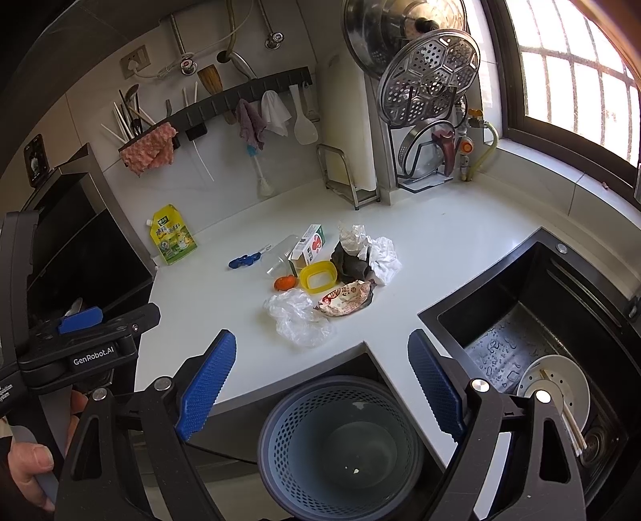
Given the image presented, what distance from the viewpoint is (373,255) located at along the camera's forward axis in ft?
1.508

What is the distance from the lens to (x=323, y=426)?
0.491 m

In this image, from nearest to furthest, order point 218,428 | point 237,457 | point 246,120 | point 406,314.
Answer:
point 406,314
point 218,428
point 246,120
point 237,457

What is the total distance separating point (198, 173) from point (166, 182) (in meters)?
0.109

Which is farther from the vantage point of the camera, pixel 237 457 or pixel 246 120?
pixel 237 457

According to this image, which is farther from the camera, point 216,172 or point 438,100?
point 216,172

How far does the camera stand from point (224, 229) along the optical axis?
30.11 inches

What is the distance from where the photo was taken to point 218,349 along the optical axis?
9.6 cm

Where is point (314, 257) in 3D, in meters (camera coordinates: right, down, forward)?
(-0.017, -0.034, 0.536)

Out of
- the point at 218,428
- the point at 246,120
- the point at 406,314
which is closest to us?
the point at 406,314

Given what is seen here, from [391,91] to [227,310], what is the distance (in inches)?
22.44

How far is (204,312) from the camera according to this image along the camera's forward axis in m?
0.501

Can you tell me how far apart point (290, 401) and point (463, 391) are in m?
0.379

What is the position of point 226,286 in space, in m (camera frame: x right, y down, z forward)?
(-0.223, 0.031, 0.550)

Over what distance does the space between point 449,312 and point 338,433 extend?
412mm

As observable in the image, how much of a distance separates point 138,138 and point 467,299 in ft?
2.799

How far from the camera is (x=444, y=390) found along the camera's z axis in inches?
2.92

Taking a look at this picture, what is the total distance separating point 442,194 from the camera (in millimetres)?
625

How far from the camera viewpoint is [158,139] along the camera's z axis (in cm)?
45.6

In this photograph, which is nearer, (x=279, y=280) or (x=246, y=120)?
(x=279, y=280)

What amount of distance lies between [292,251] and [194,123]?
46.8cm

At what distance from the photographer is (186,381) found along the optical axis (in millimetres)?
74

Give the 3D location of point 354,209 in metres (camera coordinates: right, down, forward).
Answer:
(0.091, -0.178, 0.661)
